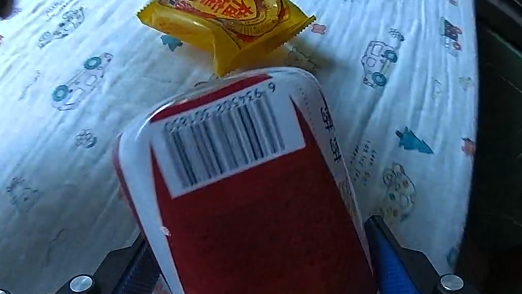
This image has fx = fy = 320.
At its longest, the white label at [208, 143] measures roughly 0.04 metres.
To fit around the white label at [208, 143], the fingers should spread 0.02 metres.
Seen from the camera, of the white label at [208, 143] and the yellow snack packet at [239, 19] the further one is the yellow snack packet.
